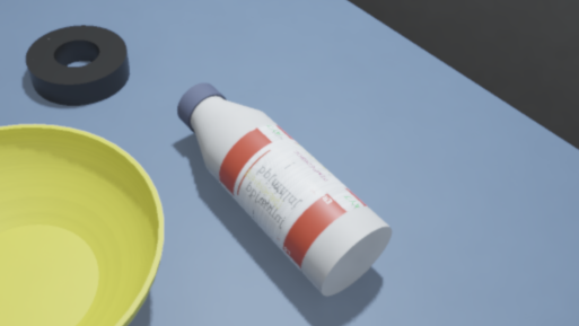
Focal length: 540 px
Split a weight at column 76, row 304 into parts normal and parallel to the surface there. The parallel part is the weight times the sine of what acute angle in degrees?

Around 0 degrees.

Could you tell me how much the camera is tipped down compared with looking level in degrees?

Around 46 degrees.

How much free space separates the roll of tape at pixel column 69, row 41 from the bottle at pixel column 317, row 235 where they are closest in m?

Around 0.065 meters.

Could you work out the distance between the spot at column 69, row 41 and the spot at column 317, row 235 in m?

Around 0.246 meters.

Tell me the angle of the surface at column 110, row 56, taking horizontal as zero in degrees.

Around 0 degrees.

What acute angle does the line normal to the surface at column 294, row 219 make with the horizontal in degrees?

Around 41 degrees.

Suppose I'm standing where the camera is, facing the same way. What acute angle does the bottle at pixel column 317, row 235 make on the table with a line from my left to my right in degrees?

Around 50 degrees.

